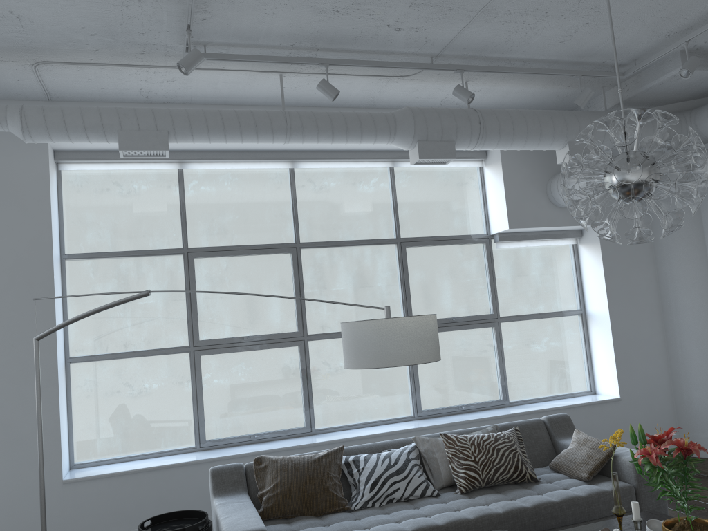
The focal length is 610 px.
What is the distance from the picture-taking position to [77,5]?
3190 mm

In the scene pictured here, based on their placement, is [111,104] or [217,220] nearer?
[111,104]

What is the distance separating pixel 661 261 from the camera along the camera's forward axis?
18.8ft

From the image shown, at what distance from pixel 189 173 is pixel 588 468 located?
18.3 m

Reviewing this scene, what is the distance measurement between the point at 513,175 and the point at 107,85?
133 inches

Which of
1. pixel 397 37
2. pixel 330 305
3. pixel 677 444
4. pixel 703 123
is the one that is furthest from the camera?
pixel 330 305

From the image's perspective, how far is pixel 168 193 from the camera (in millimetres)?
19719

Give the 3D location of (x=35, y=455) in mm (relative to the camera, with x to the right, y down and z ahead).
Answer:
(-2121, 1269, 4084)

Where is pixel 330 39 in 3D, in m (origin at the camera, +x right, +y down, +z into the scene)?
(-0.14, -1.41, 3.82)

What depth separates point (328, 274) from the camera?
22961 mm

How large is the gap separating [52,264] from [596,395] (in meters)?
4.77

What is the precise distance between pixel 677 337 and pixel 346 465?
359cm

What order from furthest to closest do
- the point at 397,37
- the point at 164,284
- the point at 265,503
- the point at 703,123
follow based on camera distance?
1. the point at 164,284
2. the point at 703,123
3. the point at 397,37
4. the point at 265,503

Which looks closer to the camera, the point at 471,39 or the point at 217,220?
the point at 471,39

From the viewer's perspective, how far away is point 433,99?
198 inches

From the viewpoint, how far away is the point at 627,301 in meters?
5.64

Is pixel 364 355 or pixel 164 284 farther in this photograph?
pixel 164 284

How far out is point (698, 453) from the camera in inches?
87.2

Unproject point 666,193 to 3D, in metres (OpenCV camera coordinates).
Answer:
(1.15, -0.26, 2.25)

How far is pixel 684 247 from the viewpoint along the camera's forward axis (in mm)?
5602

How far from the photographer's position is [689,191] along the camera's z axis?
7.47 ft

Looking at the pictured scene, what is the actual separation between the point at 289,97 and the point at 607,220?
2.95 metres

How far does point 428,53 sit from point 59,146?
2736 mm
